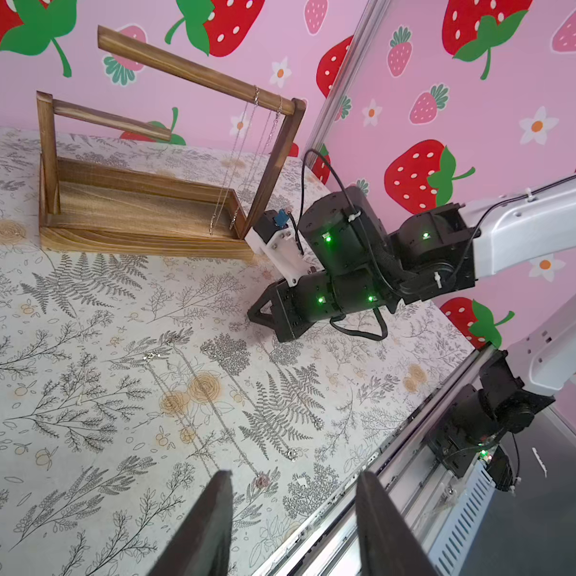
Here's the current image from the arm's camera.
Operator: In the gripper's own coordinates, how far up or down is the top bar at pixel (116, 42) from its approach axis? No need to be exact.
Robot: 0.15 metres up
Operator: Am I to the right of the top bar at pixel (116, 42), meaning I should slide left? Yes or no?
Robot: yes
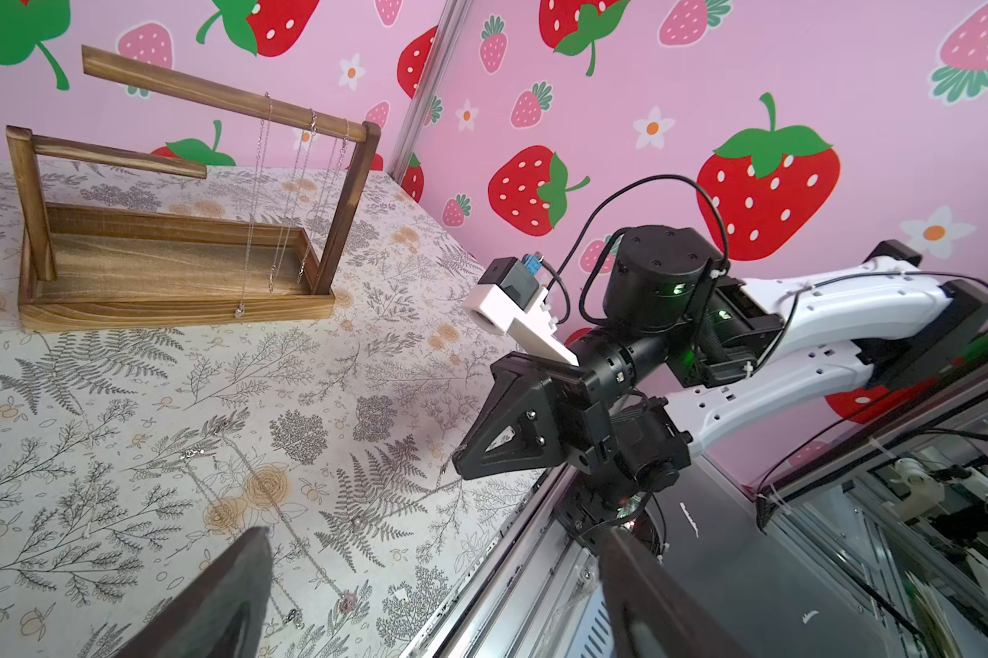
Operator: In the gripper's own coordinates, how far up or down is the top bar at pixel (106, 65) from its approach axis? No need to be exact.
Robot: 0.11 metres up
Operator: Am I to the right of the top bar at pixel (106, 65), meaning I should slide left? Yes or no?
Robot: yes
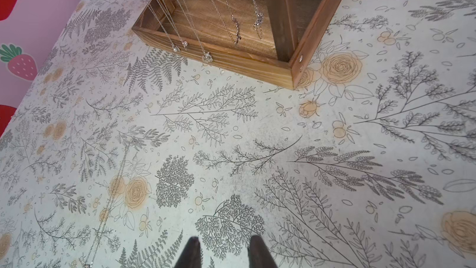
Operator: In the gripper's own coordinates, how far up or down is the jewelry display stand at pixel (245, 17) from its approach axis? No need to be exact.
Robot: 0.10 metres up
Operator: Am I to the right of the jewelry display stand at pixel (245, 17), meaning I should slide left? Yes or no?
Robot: no
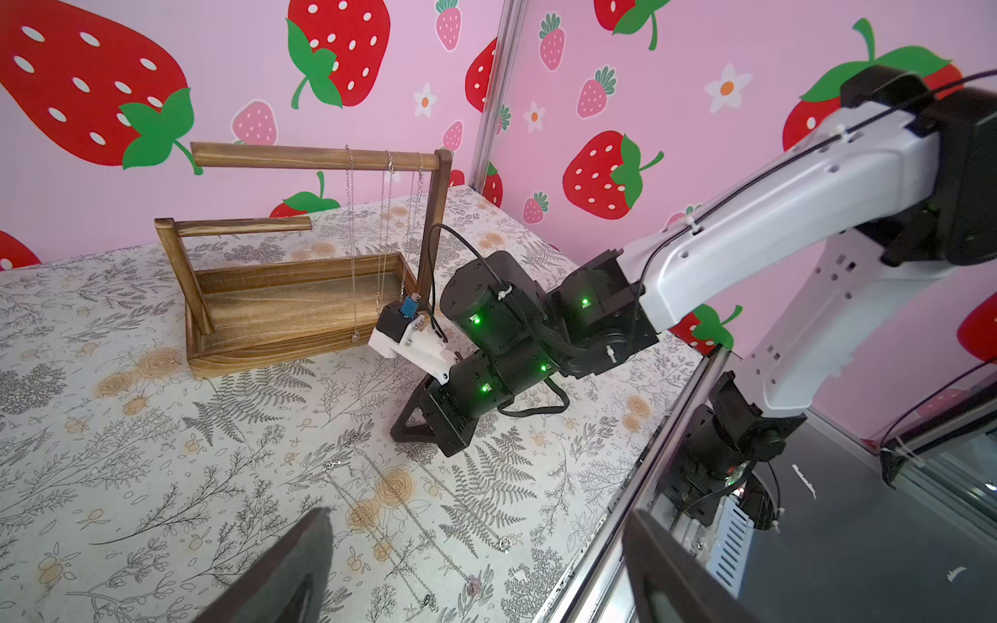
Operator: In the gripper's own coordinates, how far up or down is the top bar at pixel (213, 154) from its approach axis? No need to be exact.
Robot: 0.08 metres up
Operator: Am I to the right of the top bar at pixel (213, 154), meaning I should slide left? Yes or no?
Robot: yes
